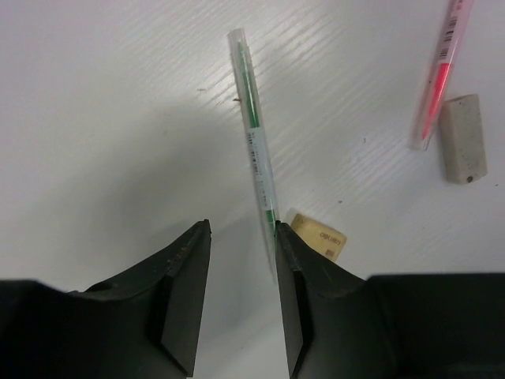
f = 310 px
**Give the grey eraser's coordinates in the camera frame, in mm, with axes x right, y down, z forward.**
(129, -32, 191)

